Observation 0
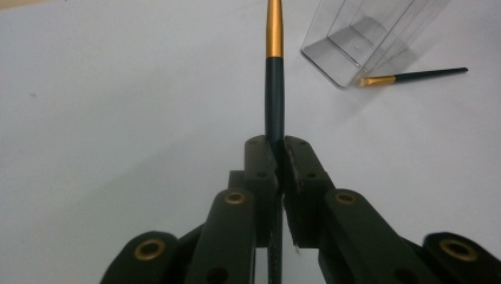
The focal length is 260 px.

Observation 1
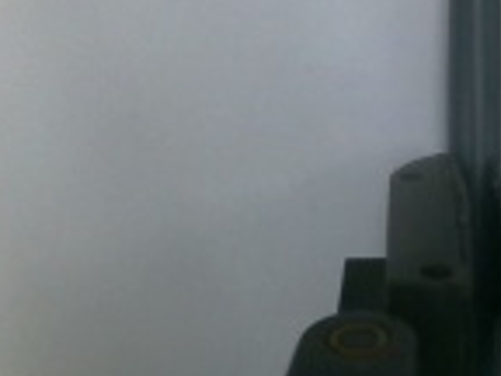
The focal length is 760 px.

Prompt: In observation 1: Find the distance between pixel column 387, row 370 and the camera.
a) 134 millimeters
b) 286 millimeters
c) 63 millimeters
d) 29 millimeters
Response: c)

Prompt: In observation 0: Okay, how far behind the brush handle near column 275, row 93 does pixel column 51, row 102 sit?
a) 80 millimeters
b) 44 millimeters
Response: a)

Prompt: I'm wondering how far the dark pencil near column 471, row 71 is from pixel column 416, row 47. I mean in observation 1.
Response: 16 millimeters

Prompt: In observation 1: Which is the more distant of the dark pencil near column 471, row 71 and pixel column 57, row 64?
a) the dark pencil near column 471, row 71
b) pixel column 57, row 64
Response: b)

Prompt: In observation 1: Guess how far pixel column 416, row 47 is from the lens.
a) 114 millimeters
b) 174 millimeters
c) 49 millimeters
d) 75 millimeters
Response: a)

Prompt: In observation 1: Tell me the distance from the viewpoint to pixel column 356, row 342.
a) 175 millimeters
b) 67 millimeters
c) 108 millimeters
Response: b)

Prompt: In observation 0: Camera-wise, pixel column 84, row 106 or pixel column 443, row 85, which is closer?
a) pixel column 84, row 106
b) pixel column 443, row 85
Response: a)

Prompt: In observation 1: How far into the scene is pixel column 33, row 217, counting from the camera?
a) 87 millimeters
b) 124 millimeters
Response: b)

